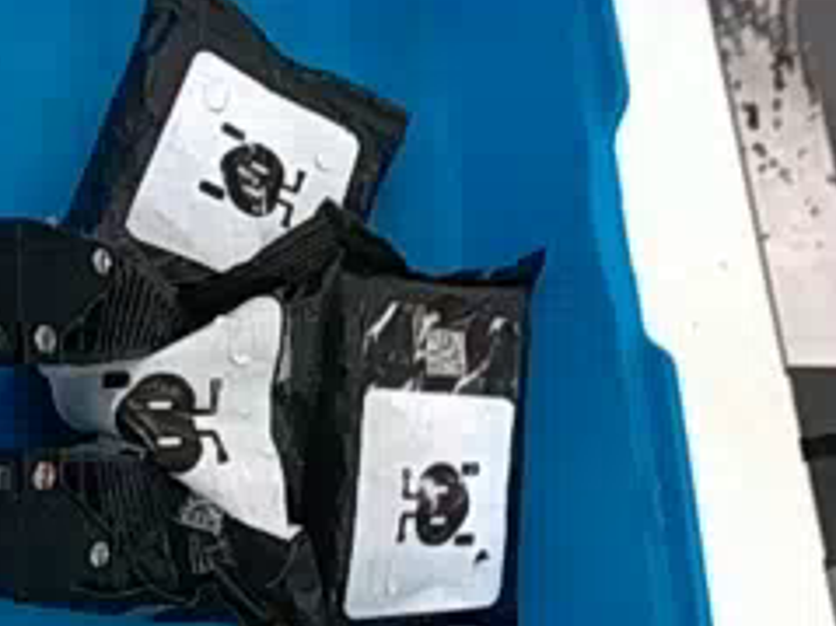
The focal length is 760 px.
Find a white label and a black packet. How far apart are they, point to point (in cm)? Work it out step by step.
White label: pixel (253, 159), depth ≈ 22.2 cm
Black packet: pixel (204, 180), depth ≈ 21.4 cm
Offset in the image plane ≈ 1.5 cm
Depth offset = 22.2 − 21.4 = 0.8 cm
Total distance = √(offset in the image plane² + depth offset²) = √(1.5² + 0.8²) = 1.7 cm
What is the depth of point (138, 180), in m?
0.205
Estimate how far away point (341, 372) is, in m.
0.215
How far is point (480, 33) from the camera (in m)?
0.285
